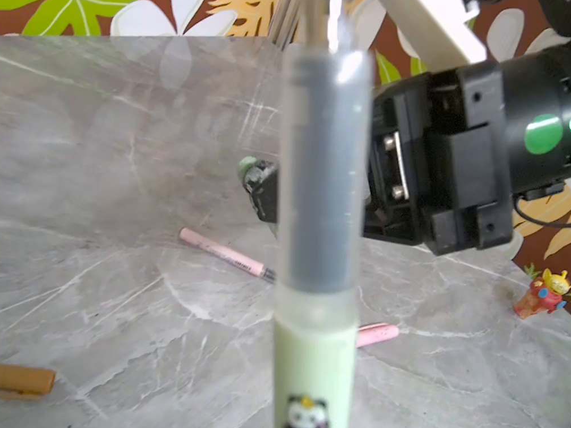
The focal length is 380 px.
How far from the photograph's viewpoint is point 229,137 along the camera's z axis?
0.493m

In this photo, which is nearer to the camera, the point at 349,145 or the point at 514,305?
the point at 349,145

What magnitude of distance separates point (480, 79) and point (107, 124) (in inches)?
15.04

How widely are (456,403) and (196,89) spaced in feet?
1.551

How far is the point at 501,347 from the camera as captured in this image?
1.405 ft

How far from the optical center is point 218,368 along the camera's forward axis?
0.282m

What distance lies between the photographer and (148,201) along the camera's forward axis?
36.8 centimetres

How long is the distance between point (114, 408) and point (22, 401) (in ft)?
0.166

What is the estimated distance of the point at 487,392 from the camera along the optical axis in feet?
1.222

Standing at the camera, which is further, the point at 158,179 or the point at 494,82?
the point at 158,179

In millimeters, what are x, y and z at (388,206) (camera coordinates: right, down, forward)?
(47, -2, 172)

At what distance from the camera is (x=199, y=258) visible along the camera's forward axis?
345mm

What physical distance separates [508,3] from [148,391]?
63.0cm

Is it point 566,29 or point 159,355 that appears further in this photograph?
point 159,355

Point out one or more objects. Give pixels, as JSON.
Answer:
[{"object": "pale green pen", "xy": [312, 371]}]

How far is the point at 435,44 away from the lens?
164 millimetres

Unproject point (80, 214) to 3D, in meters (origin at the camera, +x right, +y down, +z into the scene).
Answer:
(-0.172, 0.003, 0.329)

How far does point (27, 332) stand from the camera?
9.83 inches
